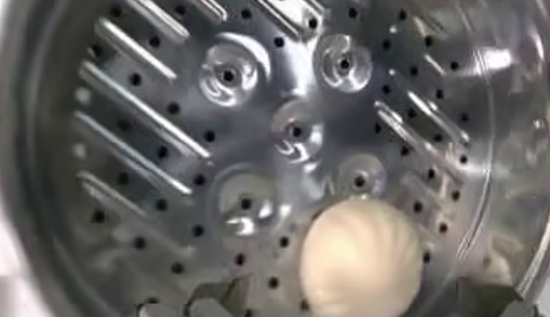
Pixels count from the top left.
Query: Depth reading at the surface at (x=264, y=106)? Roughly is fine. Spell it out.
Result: three hundred twenty-four millimetres
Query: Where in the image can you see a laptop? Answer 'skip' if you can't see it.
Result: skip
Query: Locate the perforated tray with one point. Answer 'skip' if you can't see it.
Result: (x=272, y=116)
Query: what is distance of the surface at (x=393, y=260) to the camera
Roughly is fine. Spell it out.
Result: three hundred millimetres
